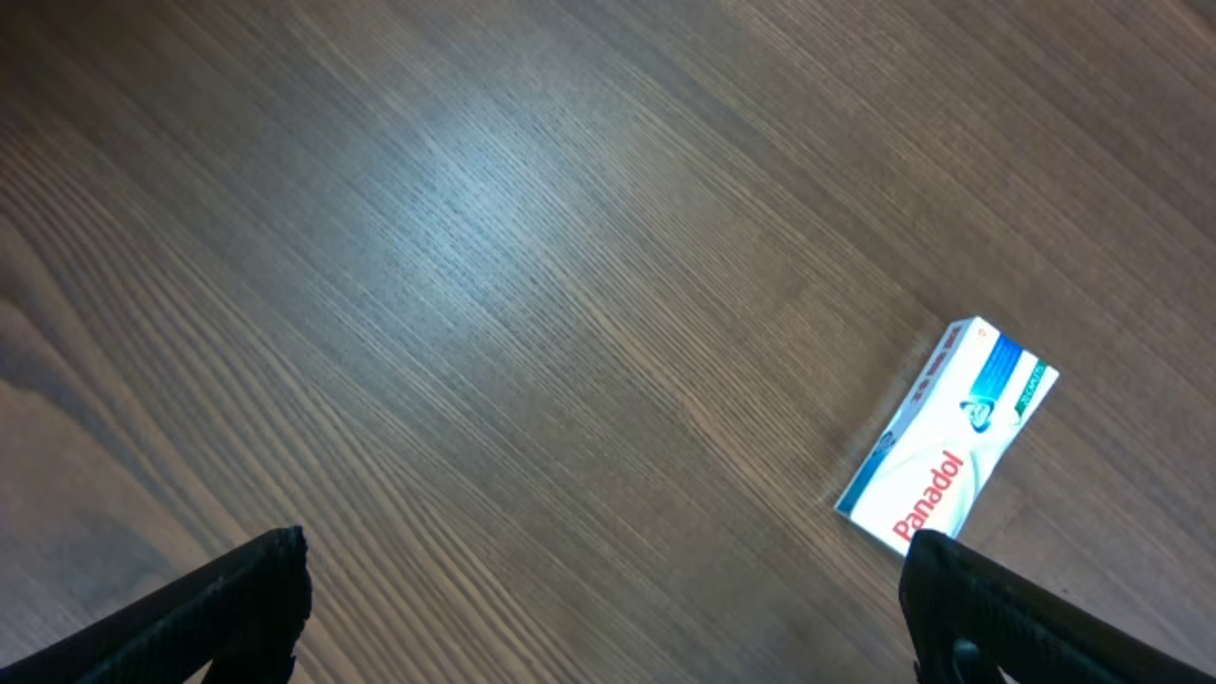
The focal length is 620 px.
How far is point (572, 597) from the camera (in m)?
0.31
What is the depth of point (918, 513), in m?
0.29
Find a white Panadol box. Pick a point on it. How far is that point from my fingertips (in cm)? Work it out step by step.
Where the fingertips would meet: pixel (602, 560), depth ≈ 9.5 cm
White Panadol box: pixel (985, 380), depth ≈ 30.0 cm
Ahead = object depth - fingertip depth = 30.0 - 9.5 = 20.5 cm
Right of the fingertips ≈ 18.6 cm
Down from the fingertips ≈ -1.5 cm
Straight-line distance = sqrt(ahead^2 + right^2 + down^2) = sqrt(20.5^2 + 18.6^2 + (-1.5)^2) = 27.7 cm
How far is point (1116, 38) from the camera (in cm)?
35.5
